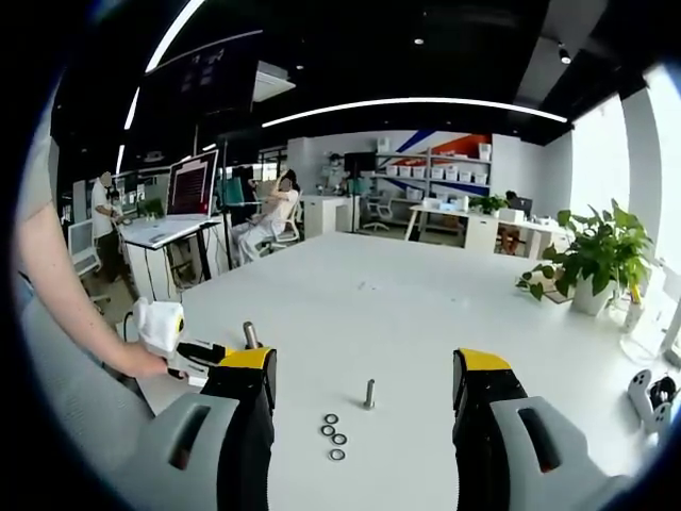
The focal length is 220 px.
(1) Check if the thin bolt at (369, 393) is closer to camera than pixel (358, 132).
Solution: Yes
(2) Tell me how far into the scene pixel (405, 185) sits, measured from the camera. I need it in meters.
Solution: 5.516
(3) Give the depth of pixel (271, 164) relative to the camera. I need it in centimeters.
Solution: 588.2
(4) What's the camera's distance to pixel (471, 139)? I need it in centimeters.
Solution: 447.7
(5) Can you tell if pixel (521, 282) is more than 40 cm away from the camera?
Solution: Yes
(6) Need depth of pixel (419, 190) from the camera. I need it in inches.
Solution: 210.9
